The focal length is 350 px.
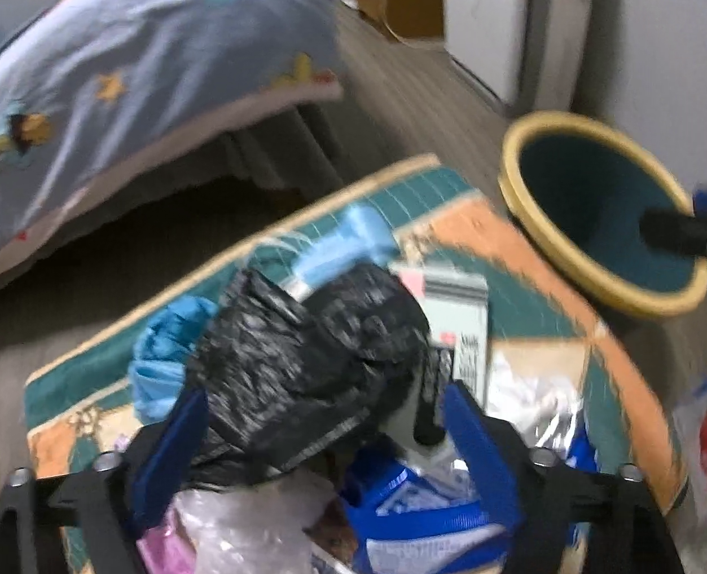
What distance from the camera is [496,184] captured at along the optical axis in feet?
2.113

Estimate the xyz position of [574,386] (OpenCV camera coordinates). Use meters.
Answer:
(0.164, 0.071, 0.211)

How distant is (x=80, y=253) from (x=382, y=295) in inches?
33.19

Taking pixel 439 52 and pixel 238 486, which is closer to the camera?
pixel 238 486

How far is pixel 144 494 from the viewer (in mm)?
58

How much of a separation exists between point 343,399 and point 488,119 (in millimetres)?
856

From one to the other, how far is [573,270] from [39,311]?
1.005m

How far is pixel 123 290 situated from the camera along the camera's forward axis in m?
0.591

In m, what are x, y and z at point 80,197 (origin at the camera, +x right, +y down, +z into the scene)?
(-0.385, -0.134, 0.371)

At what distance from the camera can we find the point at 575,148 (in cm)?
34.3

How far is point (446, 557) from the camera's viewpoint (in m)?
0.128

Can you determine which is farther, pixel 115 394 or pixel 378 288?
pixel 115 394

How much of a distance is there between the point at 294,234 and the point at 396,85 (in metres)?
0.810

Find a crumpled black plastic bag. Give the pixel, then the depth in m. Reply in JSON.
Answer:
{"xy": [310, 354], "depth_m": 0.171}

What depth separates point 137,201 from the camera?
1.568ft

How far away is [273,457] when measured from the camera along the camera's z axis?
0.134m

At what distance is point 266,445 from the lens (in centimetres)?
14.1

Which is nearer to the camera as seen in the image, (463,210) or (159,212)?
(463,210)
